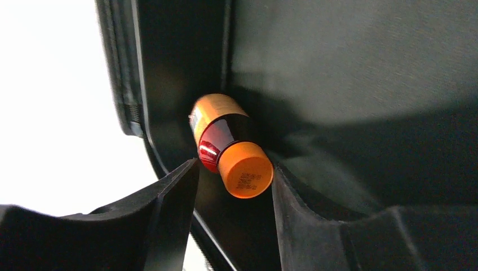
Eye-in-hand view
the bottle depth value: 5 in
